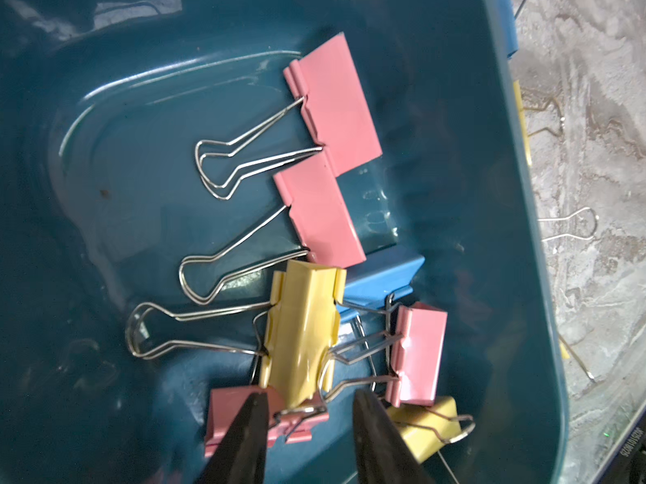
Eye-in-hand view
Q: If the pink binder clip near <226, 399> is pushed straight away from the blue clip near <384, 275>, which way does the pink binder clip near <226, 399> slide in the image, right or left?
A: Left
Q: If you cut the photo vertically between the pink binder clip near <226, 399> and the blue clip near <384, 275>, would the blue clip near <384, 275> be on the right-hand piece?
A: Yes
